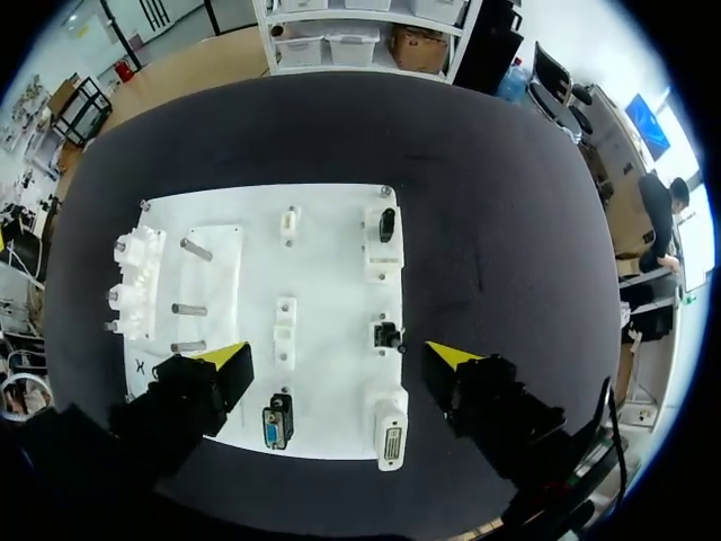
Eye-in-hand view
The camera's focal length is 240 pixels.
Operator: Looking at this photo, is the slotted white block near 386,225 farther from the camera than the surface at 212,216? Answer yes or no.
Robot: No.
